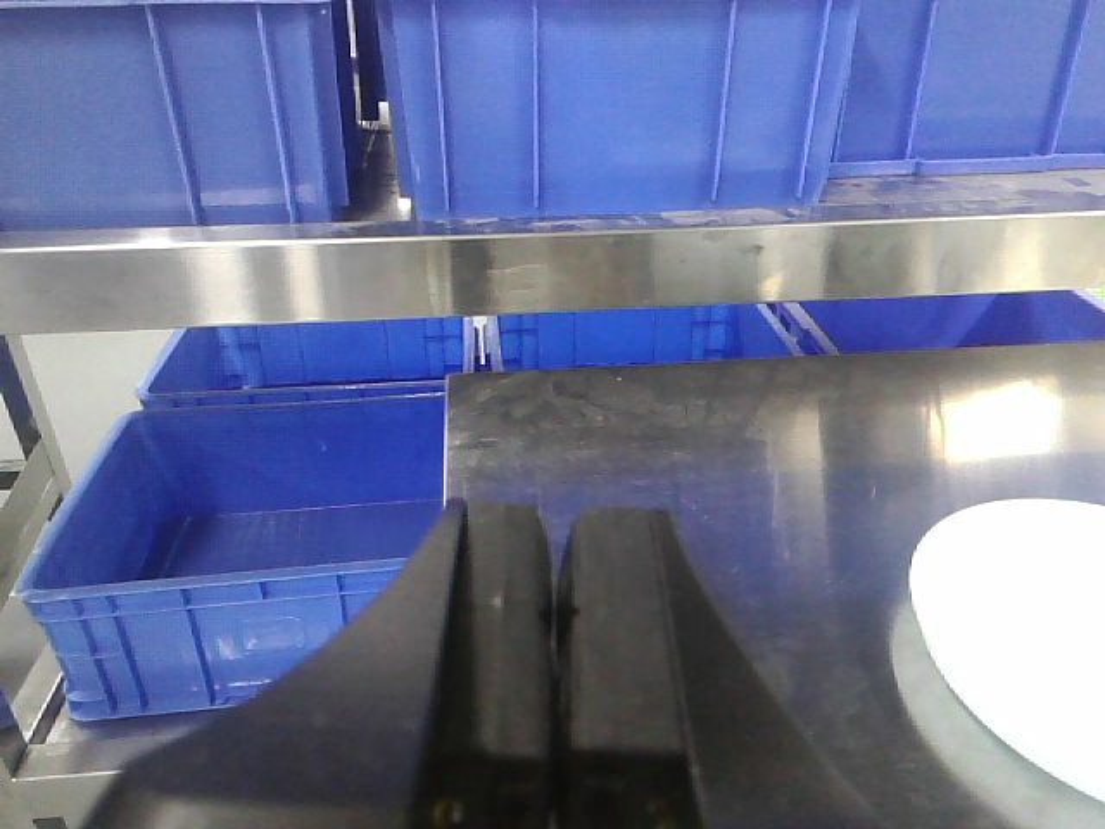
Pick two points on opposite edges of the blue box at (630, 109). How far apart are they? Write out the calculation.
Physical size: about 31.8 cm
Edge pixels: (392, 109), (838, 109)
Size in pixels = 838 - 392 = 446 px
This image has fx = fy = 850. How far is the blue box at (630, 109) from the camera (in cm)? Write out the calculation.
Depth = focal length * physical size / size in pixels = 850 * 31.8 / 446 = 60.6 cm
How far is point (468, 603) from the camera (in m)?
0.095
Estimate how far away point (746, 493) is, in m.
0.487
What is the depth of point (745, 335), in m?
1.380
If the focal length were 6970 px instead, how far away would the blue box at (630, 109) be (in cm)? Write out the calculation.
Depth = focal length * physical size / size in pixels = 6970 * 31.8 / 446 = 497.0 cm
